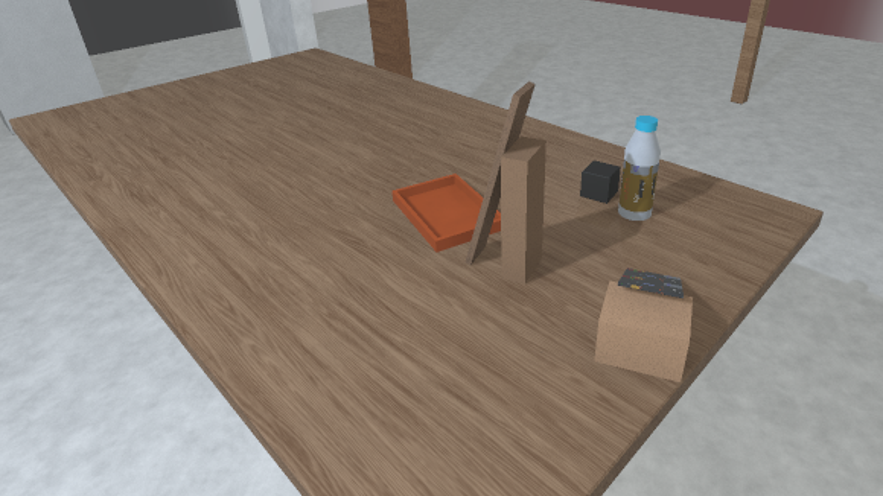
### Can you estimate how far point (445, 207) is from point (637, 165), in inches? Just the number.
11.7

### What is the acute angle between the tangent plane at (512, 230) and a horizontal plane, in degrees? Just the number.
90

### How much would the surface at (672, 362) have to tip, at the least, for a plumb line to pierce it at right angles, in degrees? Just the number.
90

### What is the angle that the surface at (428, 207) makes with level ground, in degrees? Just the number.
0

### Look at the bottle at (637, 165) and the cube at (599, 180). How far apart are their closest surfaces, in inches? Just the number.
0.8

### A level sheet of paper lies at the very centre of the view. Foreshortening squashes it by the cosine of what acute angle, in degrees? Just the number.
55

